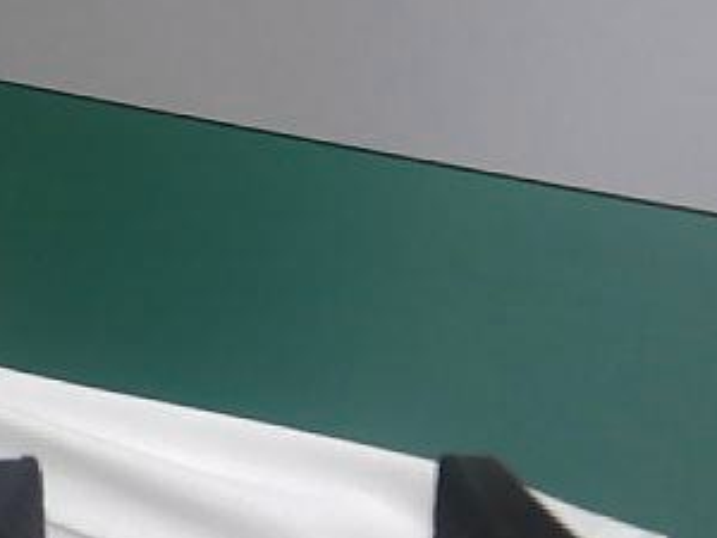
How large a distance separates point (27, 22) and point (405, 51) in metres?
0.202

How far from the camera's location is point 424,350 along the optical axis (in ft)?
1.632

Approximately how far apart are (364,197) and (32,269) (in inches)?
6.14

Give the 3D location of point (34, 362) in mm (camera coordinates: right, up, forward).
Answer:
(-141, -41, 505)

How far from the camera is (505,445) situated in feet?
1.556

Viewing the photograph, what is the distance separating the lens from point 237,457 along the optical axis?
47.7cm

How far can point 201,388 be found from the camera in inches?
19.45

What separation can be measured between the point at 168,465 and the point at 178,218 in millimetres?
124

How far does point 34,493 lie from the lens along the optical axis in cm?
11.0

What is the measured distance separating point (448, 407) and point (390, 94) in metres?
0.162

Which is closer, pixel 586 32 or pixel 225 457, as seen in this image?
pixel 225 457

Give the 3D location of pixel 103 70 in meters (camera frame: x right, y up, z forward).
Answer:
(-0.129, 0.101, 0.588)

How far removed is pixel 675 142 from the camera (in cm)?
53.9

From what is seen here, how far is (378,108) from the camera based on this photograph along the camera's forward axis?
0.562 meters

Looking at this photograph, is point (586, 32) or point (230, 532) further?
point (586, 32)

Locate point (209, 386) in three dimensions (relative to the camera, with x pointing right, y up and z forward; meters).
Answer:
(-0.063, -0.049, 0.494)

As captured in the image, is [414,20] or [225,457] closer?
[225,457]

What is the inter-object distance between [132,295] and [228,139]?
0.305 ft

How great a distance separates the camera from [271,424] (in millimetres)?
484

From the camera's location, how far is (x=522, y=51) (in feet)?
1.879

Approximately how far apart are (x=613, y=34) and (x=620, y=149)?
67 mm
